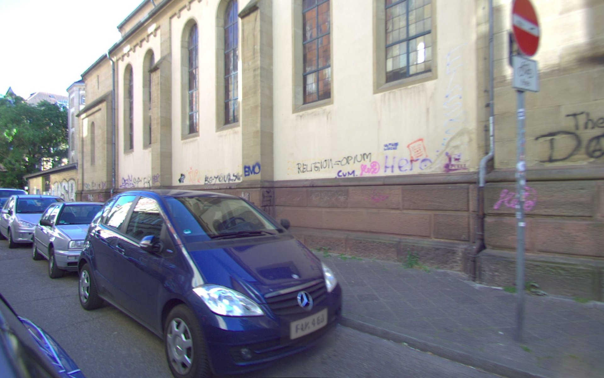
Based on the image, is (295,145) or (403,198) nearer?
(403,198)

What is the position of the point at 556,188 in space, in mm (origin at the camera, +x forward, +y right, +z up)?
(4236, 3503, -12)

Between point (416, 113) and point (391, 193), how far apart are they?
160 cm

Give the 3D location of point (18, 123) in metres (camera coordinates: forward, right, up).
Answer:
(37.28, -33.10, 7.40)

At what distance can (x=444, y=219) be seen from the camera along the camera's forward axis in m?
5.67

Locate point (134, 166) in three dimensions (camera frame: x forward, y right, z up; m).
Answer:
(15.37, -7.97, 1.04)

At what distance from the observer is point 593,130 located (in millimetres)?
4115

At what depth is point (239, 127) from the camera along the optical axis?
981 centimetres

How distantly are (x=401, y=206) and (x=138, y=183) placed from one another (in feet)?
42.9

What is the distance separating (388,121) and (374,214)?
1900 mm

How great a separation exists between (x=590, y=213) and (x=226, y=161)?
8824mm

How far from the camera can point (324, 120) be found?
25.1ft

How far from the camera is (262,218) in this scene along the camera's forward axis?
4.00 metres

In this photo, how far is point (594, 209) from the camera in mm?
4000

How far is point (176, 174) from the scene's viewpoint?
12.6 metres

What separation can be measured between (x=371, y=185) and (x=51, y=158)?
50.7 meters

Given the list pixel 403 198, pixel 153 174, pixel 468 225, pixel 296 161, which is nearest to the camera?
pixel 468 225

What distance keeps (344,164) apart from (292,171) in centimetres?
168

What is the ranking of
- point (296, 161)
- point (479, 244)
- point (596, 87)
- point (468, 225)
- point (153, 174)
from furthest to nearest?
point (153, 174), point (296, 161), point (468, 225), point (479, 244), point (596, 87)

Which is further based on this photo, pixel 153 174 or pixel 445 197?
pixel 153 174

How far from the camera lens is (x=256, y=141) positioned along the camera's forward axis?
8562mm

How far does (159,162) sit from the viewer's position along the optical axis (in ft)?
41.0

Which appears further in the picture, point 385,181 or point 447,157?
point 385,181
